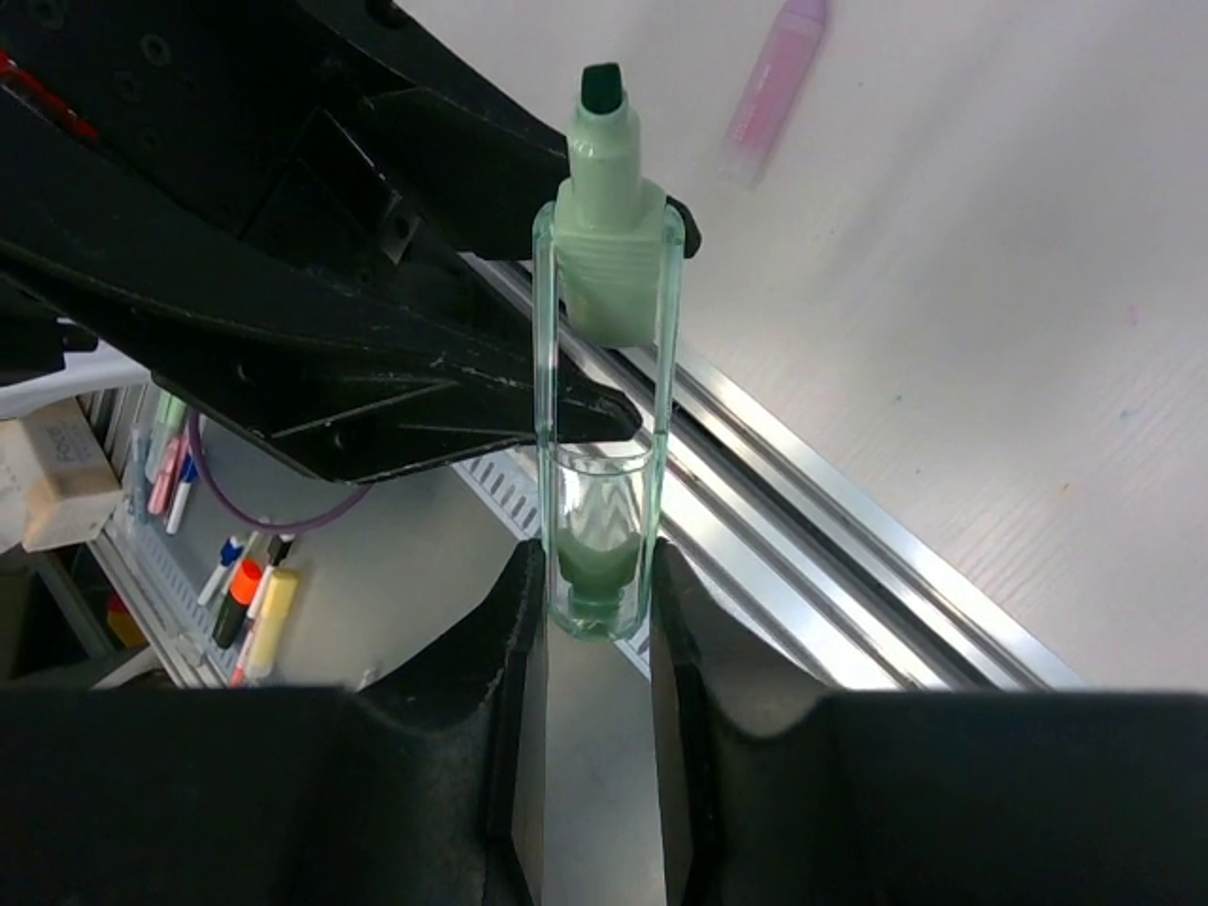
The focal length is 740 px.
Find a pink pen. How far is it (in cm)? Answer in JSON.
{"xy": [786, 55], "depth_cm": 34.8}
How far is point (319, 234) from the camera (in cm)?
17.4
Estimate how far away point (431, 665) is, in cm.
8.5
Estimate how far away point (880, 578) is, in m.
0.365
